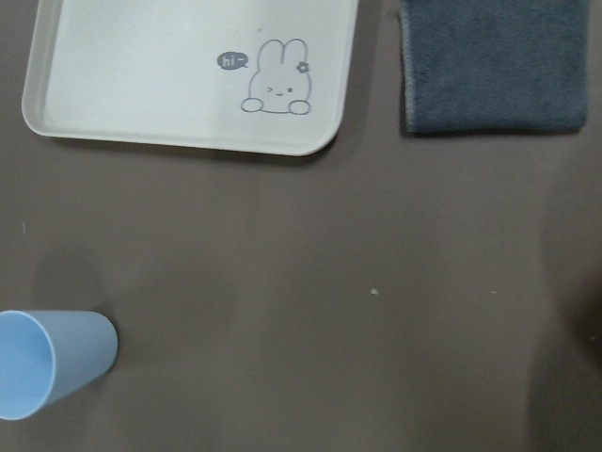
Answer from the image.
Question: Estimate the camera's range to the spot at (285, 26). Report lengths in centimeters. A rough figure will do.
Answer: 36 cm

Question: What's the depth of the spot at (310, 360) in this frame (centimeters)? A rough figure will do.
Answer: 34 cm

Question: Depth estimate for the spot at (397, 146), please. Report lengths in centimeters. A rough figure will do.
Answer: 33 cm

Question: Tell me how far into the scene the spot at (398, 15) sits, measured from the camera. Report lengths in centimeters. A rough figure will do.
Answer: 34 cm

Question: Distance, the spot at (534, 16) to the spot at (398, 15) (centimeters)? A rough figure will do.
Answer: 10 cm

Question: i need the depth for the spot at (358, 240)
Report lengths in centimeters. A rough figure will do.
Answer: 34 cm

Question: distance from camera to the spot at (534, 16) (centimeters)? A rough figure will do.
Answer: 31 cm

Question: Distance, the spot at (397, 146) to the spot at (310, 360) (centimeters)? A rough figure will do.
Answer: 18 cm

